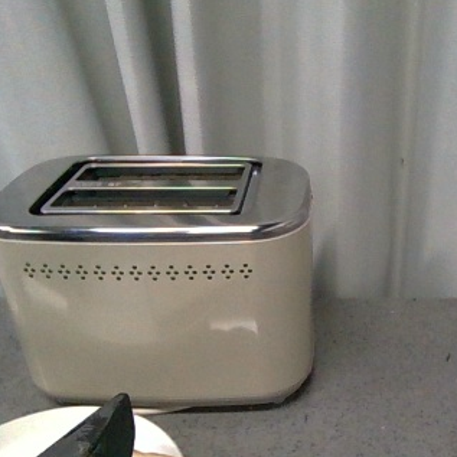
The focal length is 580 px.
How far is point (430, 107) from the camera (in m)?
0.59
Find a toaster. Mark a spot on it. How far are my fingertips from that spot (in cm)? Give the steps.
Where the fingertips would meet: pixel (355, 410), depth ≈ 10.0 cm
Toaster: pixel (157, 273), depth ≈ 42.0 cm
Forward = object depth - fingertip depth = 42.0 - 10.0 = 32.0 cm
Right of the fingertips ≈ -12.0 cm
Down from the fingertips ≈ -2.8 cm
Straight-line distance = √(forward² + right² + down²) = √(32.0² + (-12.0)² + (-2.8)²) = 34.3 cm
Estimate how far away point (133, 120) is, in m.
0.57
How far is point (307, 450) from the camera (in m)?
0.46
